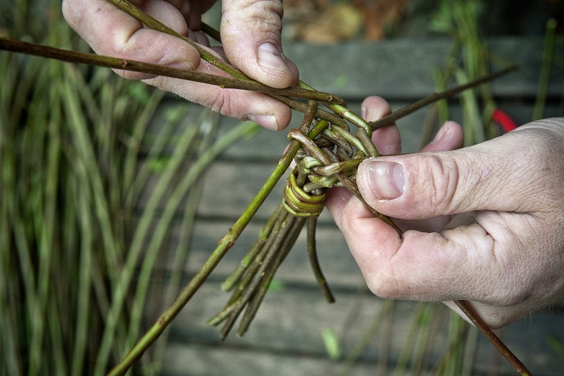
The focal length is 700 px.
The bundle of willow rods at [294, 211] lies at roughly 0.246 m from the camera.
